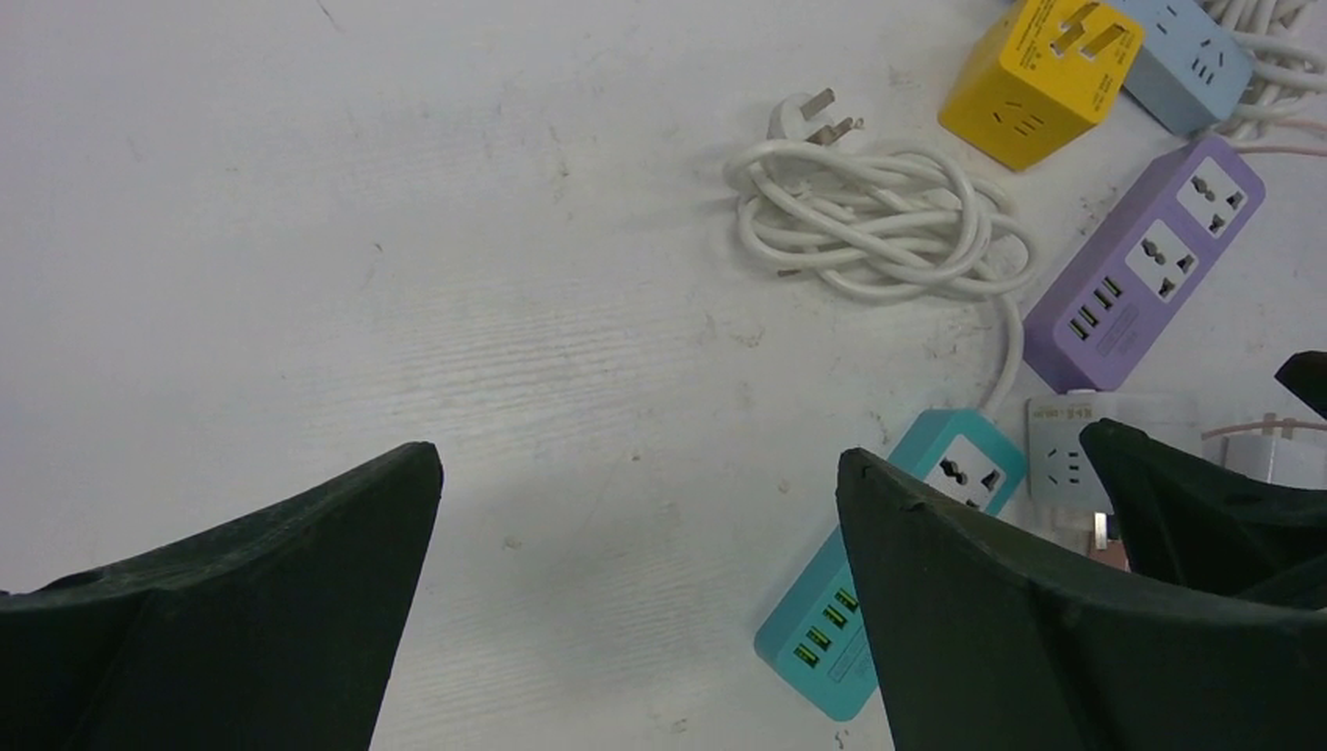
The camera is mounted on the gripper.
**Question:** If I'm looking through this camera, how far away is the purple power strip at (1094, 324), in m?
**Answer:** 0.348

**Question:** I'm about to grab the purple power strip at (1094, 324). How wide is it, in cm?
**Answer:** 5.7

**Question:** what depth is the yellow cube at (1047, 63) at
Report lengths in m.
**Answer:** 0.319

